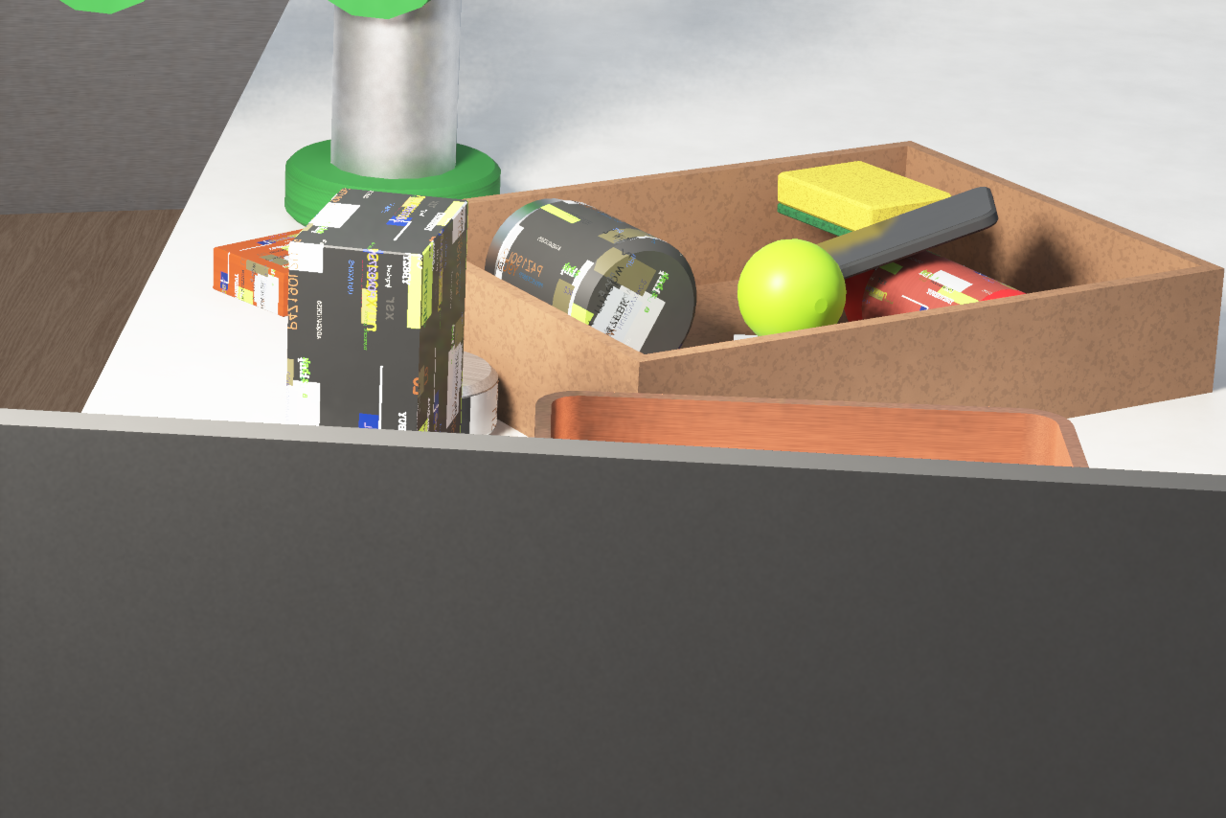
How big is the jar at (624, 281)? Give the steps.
True size ≈ 12.7 cm
Edges: (505, 219), (693, 318)
Apparent size = √((693 − 505)² + (318 − 219)²) = 212 px
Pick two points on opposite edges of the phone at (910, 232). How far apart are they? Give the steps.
True size ≈ 9.8 cm
Edges: (834, 260), (995, 203)
Apparent size = √((995 − 834)² + (260 − 203)²) = 171 px
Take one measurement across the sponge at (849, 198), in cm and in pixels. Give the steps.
True size ≈ 9.5 cm
Edges: (778, 209), (929, 186)
Apparent size = √((929 − 778)² + (209 − 186)²) = 153 px
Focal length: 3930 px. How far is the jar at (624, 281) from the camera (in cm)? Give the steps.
Distance = focal length × true size ÷ apparent size = 3930 × 12.7 ÷ 212 = 235.4 cm
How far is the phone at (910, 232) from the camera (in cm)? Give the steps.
Distance = focal length × true size ÷ apparent size = 3930 × 9.8 ÷ 171 = 225.2 cm
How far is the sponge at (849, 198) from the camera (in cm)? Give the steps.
Distance = focal length × true size ÷ apparent size = 3930 × 9.5 ÷ 153 = 244.0 cm
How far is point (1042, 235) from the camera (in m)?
2.370
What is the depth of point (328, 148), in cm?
255.4
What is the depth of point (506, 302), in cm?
214.6
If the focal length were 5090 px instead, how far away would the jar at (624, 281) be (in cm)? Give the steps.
Distance = focal length × true size ÷ apparent size = 5090 × 12.7 ÷ 212 = 304.9 cm
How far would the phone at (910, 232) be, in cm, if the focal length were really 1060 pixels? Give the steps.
Distance = focal length × true size ÷ apparent size = 1060 × 9.8 ÷ 171 = 60.7 cm
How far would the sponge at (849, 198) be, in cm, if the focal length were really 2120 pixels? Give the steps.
Distance = focal length × true size ÷ apparent size = 2120 × 9.5 ÷ 153 = 131.6 cm
